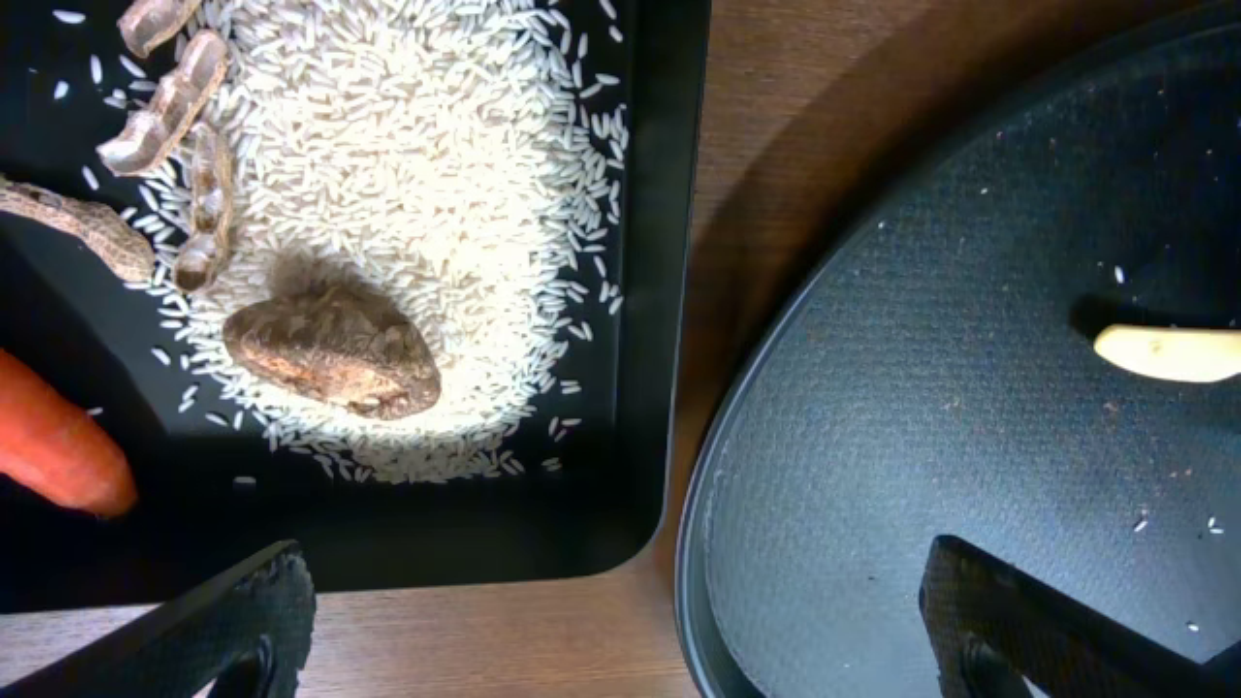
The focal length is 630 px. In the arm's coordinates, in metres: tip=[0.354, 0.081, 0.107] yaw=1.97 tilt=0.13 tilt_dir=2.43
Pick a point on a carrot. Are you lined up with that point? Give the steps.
Carrot: pixel (63, 456)
Where the gripper would land: (578, 317)
Gap right in the picture ≈ -0.147 m
Gap up in the picture ≈ -0.029 m
Picture right, in the arm's axes = (cos(yaw), sin(yaw)) = (cos(1.97), sin(1.97)) = (-0.389, 0.921)
Picture up, in the arm's axes = (-sin(yaw), cos(yaw)) = (-0.921, -0.389)
Move = gap right × picture right + gap up × picture up = -0.147 × (-0.389, 0.921) + (-0.029) × (-0.921, -0.389) = (0.084, -0.124) m
Target = tip + move = (0.354, 0.081) + (0.084, -0.124) = (0.438, -0.043) m
Length of the move = √(0.084² + (-0.124)²) = 0.150 m
Lined up (within 0.02 m)? 0.150 ≥ 0.02, so no
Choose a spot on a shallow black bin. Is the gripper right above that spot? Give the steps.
Shallow black bin: pixel (545, 524)
Where the gripper would land: (578, 317)
Gap right in the picture ≈ -0.012 m
Gap up in the picture ≈ -0.068 m
Picture right, in the arm's axes = (cos(yaw), sin(yaw)) = (cos(1.97), sin(1.97)) = (-0.389, 0.921)
Picture up, in the arm's axes = (-sin(yaw), cos(yaw)) = (-0.921, -0.389)
Move = gap right × picture right + gap up × picture up = -0.012 × (-0.389, 0.921) + (-0.068) × (-0.921, -0.389) = (0.067, 0.015) m
Target = tip + move = (0.354, 0.081) + (0.067, 0.015) = (0.421, 0.096) m
Length of the move = √(0.067² + 0.015²) = 0.069 m
Lined up (within 0.02 m)? 0.069 ≥ 0.02, so no
